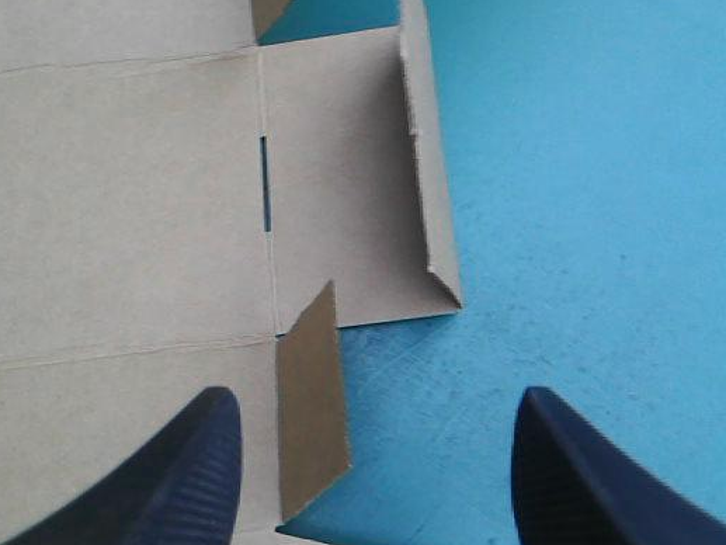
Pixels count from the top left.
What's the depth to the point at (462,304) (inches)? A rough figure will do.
15 in
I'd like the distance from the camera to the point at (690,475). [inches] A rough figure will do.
14 in
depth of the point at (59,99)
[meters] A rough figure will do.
0.42 m
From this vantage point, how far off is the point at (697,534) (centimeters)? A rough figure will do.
8 cm
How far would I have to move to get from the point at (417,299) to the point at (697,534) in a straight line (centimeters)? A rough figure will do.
31 cm
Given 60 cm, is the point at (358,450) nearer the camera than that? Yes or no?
yes
